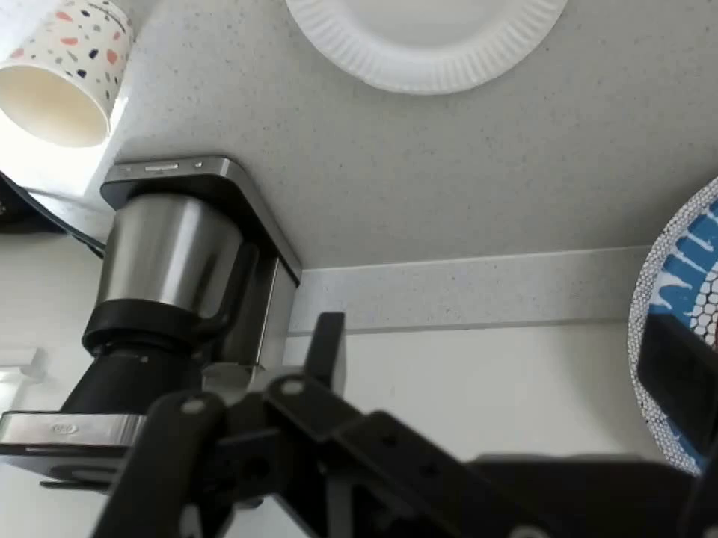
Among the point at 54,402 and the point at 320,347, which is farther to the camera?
the point at 54,402

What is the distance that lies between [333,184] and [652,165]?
0.354 metres

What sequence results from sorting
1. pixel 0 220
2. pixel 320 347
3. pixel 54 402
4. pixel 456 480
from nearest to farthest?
1. pixel 456 480
2. pixel 320 347
3. pixel 54 402
4. pixel 0 220

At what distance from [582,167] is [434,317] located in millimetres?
268

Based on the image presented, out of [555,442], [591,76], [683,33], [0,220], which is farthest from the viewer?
[0,220]

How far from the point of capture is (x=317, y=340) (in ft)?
0.460

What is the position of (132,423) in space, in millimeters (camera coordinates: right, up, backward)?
(-186, -127, -462)

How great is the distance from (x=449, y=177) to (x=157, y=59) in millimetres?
321

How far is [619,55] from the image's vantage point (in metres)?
0.466

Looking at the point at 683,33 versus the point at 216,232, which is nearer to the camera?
the point at 683,33

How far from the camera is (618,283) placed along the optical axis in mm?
678

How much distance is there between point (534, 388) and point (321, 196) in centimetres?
35.1

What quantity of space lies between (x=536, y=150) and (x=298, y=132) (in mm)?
254

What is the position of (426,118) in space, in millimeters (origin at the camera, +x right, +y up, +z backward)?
(69, 153, -553)

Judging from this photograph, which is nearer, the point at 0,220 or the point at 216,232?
the point at 216,232

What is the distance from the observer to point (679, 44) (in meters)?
0.450

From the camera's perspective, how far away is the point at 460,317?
719 mm

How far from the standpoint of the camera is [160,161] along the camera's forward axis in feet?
2.119

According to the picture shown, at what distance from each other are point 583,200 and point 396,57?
0.972ft

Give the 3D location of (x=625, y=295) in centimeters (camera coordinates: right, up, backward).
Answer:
(33.3, -3.3, -66.8)

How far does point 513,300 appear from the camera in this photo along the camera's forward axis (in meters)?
0.708

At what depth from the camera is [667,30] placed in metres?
0.441

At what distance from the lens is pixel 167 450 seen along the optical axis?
97 millimetres
